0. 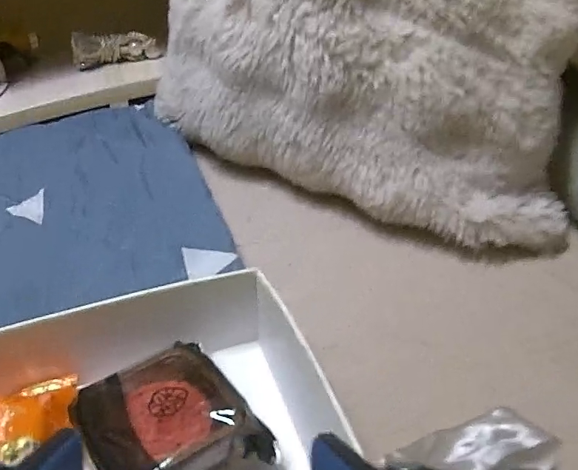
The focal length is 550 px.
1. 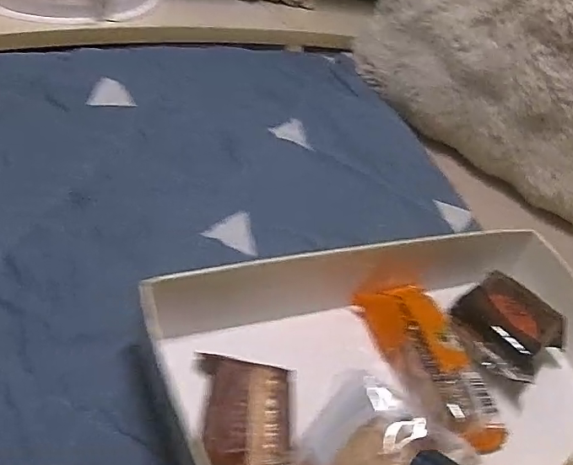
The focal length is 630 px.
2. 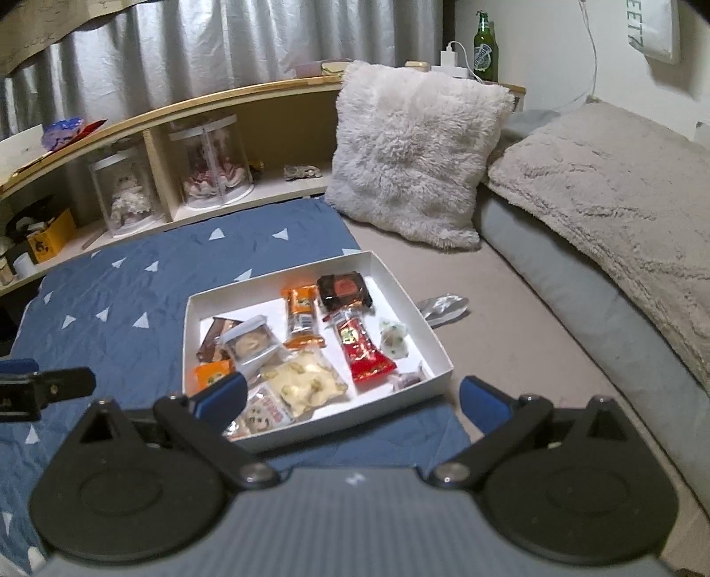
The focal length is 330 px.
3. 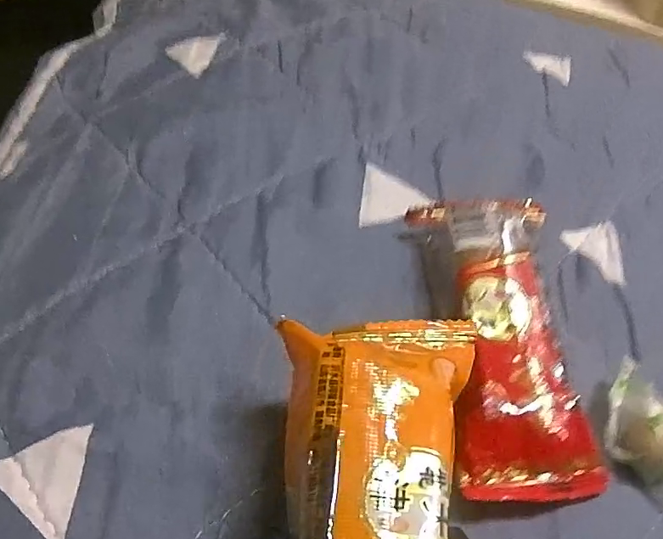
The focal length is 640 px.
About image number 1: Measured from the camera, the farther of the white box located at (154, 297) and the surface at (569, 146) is the surface at (569, 146).
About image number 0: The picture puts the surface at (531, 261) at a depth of 38.7 centimetres.
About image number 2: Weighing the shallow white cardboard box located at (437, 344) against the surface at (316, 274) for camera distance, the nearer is the shallow white cardboard box located at (437, 344).
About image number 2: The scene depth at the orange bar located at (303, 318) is 47.0 centimetres.
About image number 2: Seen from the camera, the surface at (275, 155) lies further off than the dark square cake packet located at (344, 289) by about 43.8 centimetres.
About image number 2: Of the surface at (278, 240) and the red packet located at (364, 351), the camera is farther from the surface at (278, 240).
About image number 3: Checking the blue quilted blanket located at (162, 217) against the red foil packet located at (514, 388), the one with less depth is the red foil packet.
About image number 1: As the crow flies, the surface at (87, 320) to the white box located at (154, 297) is 4.9 centimetres.
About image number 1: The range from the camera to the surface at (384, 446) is 31.0 centimetres.
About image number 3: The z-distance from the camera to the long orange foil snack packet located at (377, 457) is 13.3 centimetres.
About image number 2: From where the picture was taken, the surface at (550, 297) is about 51.2 centimetres away.
